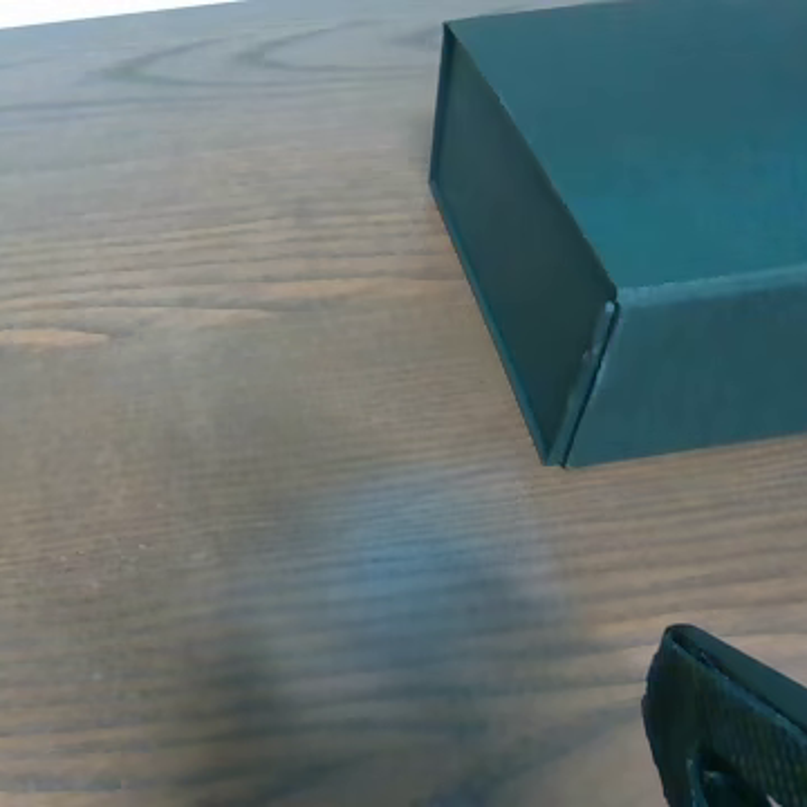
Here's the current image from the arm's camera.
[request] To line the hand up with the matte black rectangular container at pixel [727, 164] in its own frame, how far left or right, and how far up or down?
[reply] right: 13.2 centimetres / up: 4.0 centimetres
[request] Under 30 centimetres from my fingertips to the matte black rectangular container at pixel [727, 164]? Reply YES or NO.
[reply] YES
